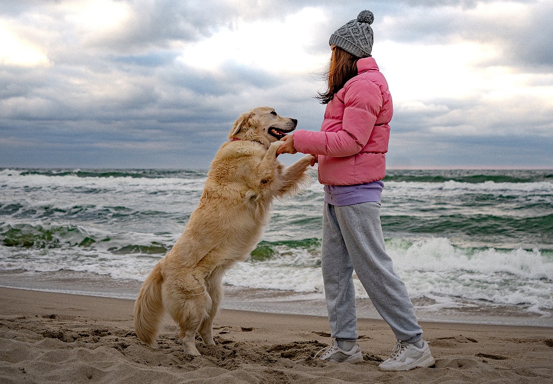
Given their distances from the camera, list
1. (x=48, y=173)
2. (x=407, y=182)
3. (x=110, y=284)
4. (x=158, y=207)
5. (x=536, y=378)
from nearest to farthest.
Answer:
(x=536, y=378)
(x=110, y=284)
(x=158, y=207)
(x=407, y=182)
(x=48, y=173)

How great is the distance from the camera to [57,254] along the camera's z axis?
9.73 m

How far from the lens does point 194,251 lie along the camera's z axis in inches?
153

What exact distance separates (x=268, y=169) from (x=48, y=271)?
6.16 m

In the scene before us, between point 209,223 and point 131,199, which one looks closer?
point 209,223

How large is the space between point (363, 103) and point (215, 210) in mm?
1593

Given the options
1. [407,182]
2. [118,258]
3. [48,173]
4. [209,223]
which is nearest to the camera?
[209,223]

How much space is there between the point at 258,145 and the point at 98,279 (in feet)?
16.4

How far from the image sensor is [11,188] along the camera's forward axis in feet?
78.8

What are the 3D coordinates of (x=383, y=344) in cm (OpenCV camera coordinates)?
(106, 151, 450)

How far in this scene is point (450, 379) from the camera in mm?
3135

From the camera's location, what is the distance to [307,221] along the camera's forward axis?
42.8ft

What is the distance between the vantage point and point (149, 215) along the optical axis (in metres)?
15.0

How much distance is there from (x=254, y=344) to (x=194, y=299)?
933 millimetres

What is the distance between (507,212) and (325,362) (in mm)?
13280

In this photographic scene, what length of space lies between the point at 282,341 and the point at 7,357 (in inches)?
95.0

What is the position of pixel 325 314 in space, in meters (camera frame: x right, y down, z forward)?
(0.64, 1.57, 5.84)

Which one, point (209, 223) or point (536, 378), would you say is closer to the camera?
point (536, 378)

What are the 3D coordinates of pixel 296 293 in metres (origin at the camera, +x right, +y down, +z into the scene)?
(0.30, 1.53, 6.85)

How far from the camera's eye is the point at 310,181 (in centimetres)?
423

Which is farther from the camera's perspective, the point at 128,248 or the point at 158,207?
the point at 158,207

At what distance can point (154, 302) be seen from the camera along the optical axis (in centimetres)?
387

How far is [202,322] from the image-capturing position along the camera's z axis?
4.09 meters
